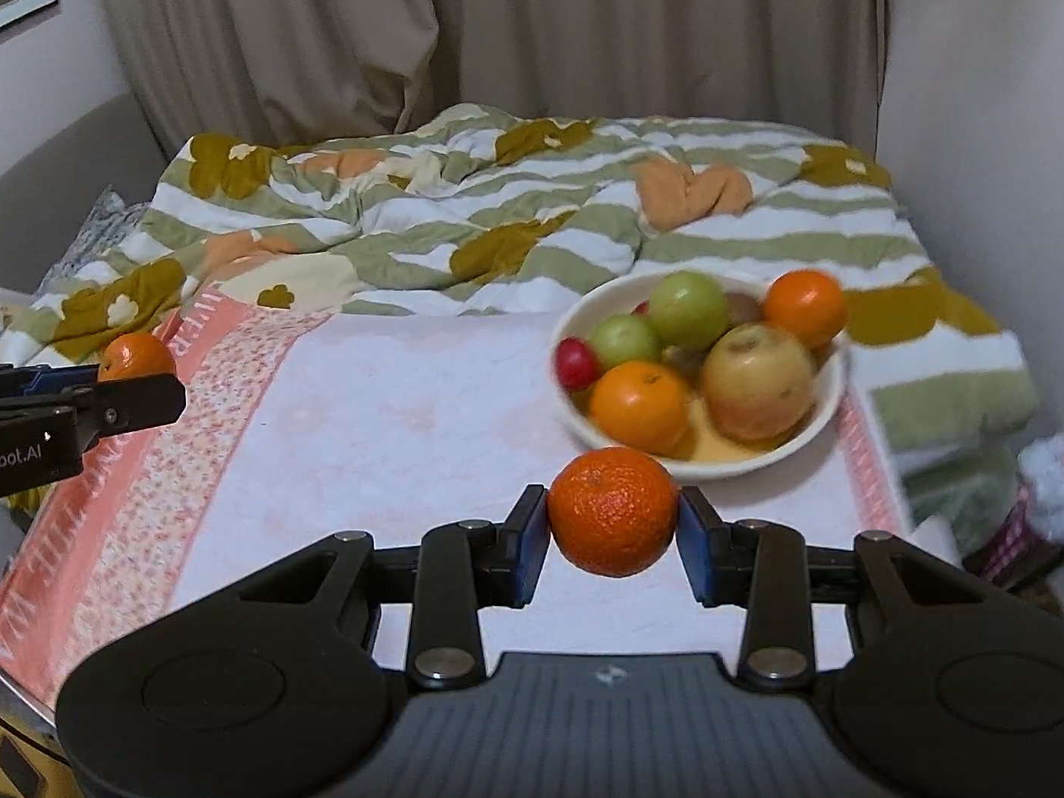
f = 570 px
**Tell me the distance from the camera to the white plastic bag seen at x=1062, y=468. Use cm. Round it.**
59 cm

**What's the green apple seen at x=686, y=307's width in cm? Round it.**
5 cm

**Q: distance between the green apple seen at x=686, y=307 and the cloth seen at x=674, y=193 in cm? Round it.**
63 cm

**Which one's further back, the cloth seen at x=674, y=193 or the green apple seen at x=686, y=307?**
the cloth

